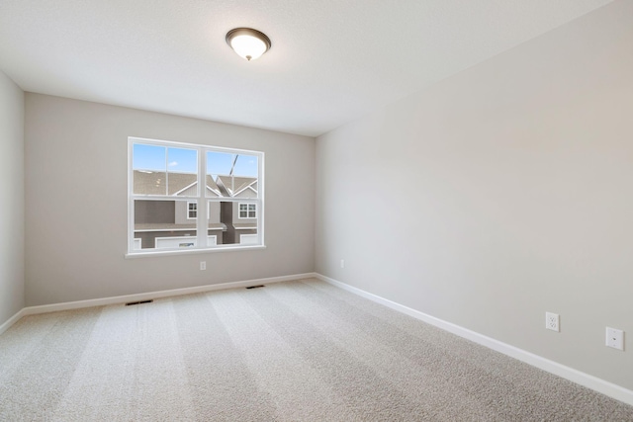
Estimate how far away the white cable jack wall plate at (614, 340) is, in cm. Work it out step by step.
Opposite edges: (614, 328), (614, 348)
True size ≈ 13.0 cm
Size in pixels = 348 - 328 = 20 px
Focal length ≈ 280 px
Depth = focal length · true size / size in pixels = 280 · 13.0 / 20 = 182.0 cm
